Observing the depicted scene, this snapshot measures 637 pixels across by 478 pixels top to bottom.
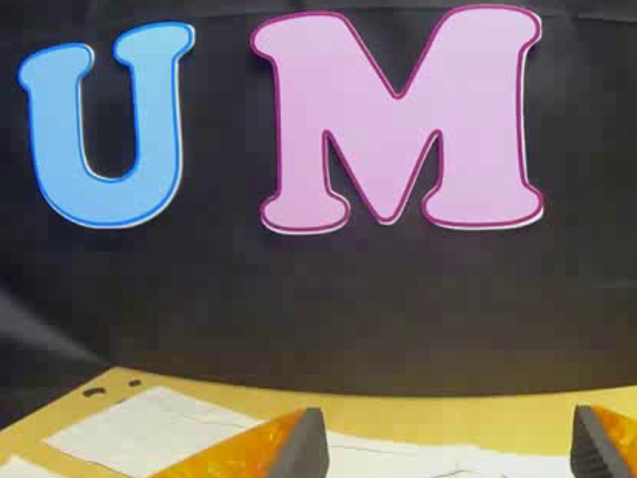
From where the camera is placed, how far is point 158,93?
0.630m

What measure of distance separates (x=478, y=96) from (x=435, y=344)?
381 mm

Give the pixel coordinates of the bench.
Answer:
(628, 406)

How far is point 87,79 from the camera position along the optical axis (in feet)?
2.134

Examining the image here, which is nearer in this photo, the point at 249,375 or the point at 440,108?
the point at 440,108

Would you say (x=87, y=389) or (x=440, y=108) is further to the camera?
(x=87, y=389)

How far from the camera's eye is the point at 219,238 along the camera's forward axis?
675mm

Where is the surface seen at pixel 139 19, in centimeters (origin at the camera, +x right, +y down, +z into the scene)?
(-27.7, -34.0, 61.5)

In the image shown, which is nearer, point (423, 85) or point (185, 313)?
point (423, 85)

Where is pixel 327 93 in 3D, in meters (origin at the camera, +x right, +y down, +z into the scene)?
(0.006, -0.194, 0.563)

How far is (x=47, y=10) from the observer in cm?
62.1

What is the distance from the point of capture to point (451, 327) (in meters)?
0.644

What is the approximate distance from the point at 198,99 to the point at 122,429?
1.752 ft

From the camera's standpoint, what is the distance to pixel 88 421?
661mm

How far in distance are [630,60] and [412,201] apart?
1.130 feet

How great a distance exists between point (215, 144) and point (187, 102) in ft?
0.250

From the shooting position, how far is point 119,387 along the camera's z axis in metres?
0.783

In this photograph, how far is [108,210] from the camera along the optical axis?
0.702 meters
